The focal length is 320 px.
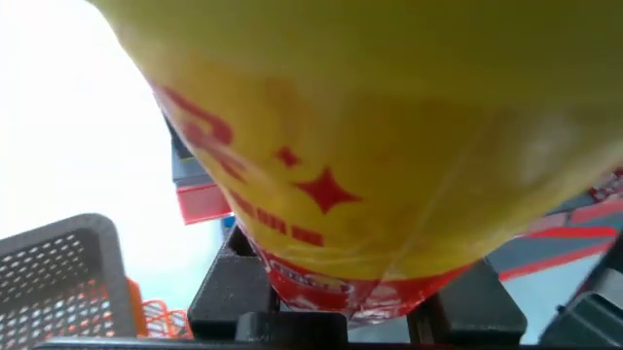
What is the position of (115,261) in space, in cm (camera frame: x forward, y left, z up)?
(30.5, 19.0, -8.0)

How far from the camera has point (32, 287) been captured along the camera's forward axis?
1.097 ft

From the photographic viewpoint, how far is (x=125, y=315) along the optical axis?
278 mm

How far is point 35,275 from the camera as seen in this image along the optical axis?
32.9cm

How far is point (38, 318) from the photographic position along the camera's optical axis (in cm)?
33.8

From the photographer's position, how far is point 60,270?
1.112 ft

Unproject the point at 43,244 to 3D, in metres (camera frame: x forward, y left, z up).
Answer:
(0.313, 0.268, -0.066)

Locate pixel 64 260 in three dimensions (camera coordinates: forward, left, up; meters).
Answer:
(0.333, 0.262, -0.087)

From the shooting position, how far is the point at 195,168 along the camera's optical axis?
308 mm

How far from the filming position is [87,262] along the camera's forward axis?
13.70 inches

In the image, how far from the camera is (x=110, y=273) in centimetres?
29.8

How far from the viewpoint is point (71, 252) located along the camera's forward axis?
33.1cm
